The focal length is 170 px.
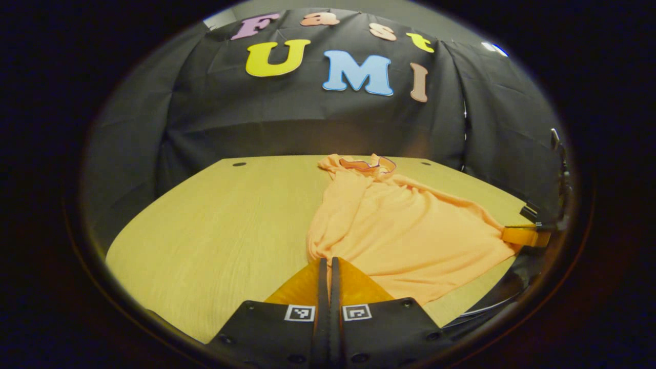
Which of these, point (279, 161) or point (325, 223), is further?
point (279, 161)

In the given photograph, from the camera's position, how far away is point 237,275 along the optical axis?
14.7cm

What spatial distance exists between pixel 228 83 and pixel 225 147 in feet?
1.392

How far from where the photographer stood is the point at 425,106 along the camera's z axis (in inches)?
30.09

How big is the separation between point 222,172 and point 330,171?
1.318ft

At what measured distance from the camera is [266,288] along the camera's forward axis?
0.443 feet

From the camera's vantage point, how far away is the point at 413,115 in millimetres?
795

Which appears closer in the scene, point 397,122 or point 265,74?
point 265,74

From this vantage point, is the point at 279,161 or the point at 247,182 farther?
the point at 279,161

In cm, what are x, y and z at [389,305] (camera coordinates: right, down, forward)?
(3.3, 7.1, 6.1)

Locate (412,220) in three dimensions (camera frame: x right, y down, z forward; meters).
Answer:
(0.141, 0.062, 0.243)

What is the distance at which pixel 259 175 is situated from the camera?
1.648 ft

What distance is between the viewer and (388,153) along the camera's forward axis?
0.897 m

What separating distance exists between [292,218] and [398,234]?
177 mm

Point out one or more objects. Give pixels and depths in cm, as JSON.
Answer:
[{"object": "orange shirt", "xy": [394, 225], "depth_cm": 23.2}, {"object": "wooden table", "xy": [216, 220], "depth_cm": 24.9}]

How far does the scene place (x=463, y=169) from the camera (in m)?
0.915

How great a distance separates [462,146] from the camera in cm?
87.3

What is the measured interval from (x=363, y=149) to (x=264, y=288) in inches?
34.36
